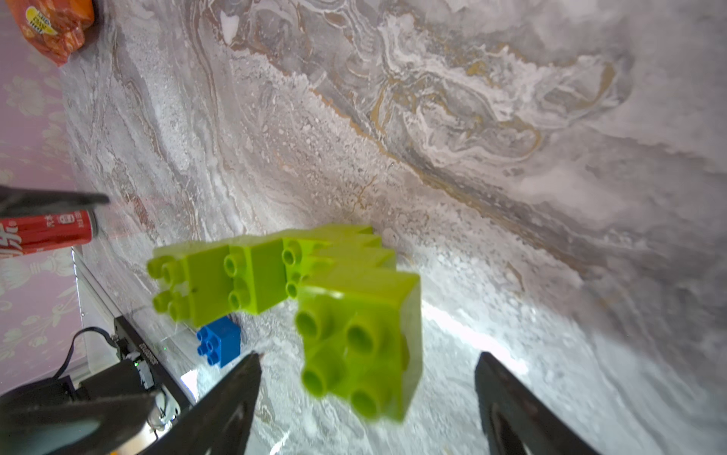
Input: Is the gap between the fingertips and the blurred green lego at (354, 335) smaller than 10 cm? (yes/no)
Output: yes
